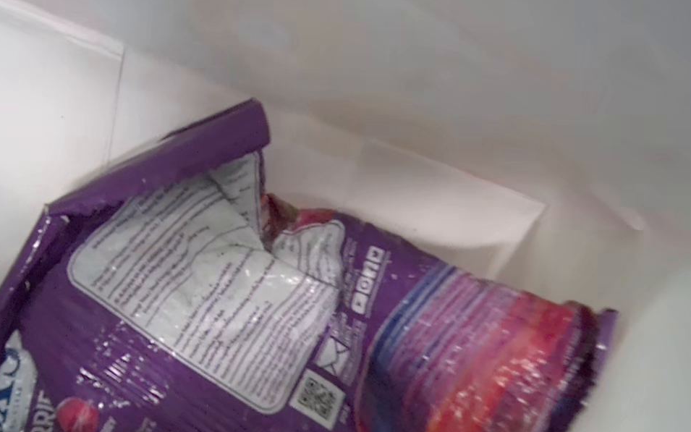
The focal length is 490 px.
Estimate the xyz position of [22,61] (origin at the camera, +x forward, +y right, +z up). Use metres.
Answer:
(0.166, -0.110, 0.048)

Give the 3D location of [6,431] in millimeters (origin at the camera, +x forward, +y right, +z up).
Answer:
(117, -91, -54)

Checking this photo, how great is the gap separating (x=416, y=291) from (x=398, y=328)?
0.040 feet

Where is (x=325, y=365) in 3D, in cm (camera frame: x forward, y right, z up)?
(13.4, -0.6, -4.0)

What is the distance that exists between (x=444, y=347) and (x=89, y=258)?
0.101 meters

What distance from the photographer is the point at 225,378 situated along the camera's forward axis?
12.4 centimetres

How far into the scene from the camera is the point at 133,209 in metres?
0.138

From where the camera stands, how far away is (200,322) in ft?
0.422

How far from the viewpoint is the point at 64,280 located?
12.3 cm

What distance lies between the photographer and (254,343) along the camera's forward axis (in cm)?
13.0

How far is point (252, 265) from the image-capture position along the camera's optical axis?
0.141 meters

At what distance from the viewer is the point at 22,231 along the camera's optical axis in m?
0.150

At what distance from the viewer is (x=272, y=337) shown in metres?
0.133

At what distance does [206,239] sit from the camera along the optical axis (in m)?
0.141
